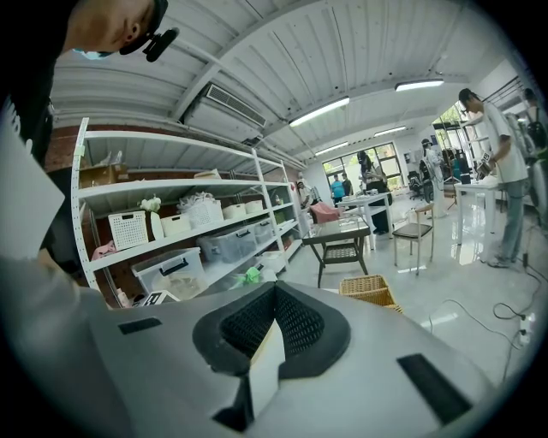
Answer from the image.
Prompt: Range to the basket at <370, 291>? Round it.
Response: 26 cm

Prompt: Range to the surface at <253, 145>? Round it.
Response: 270 cm

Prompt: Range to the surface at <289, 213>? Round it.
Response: 281 cm

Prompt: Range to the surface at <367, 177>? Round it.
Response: 209 cm

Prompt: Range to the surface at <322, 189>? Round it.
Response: 519 cm

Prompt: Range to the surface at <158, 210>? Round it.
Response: 112 cm

